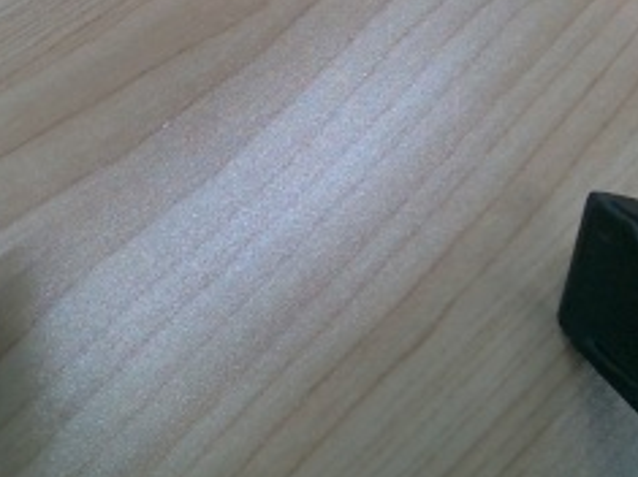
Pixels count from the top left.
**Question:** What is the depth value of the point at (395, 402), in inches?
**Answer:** approximately 3.8 inches

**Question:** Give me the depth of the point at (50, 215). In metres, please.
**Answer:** approximately 0.098 metres

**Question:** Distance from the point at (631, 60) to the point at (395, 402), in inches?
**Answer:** approximately 3.4 inches

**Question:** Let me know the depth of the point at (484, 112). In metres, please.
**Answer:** approximately 0.118 metres

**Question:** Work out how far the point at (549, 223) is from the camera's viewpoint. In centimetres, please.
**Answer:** approximately 11.1 centimetres

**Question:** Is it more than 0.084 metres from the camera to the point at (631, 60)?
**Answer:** yes

